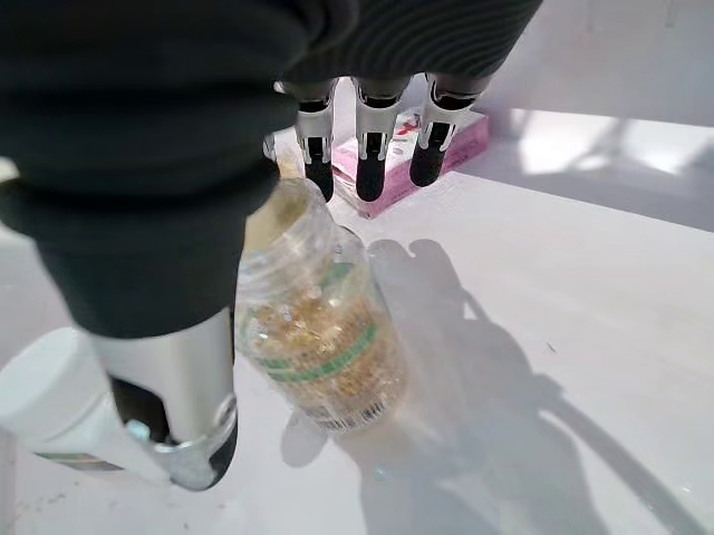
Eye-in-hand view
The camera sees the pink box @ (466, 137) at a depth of 248 mm.
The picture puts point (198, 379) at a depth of 67 mm.
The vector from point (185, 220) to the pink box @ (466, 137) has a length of 240 mm.
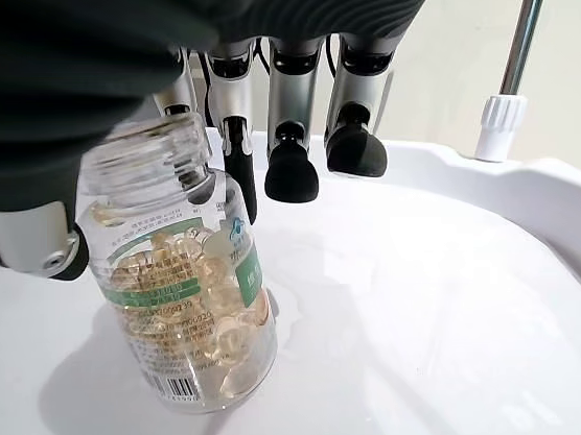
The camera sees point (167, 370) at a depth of 87 mm.
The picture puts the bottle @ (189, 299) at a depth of 85 mm.
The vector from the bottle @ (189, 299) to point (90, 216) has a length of 33 mm.
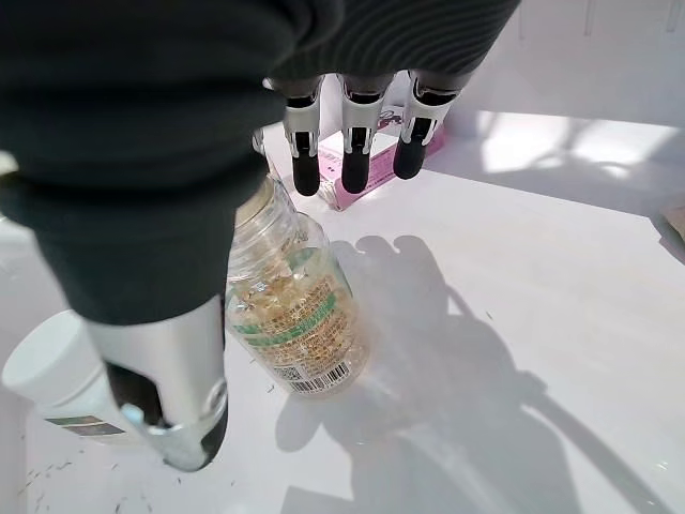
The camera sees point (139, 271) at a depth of 55 mm.
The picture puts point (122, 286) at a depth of 55 mm.
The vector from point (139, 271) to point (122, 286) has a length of 4 mm.
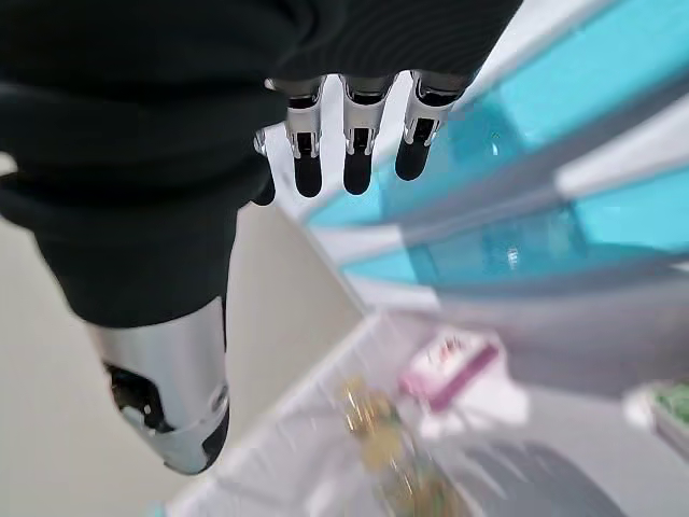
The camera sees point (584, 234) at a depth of 199 mm.
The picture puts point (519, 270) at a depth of 254 mm.
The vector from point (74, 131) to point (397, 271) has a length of 363 mm.
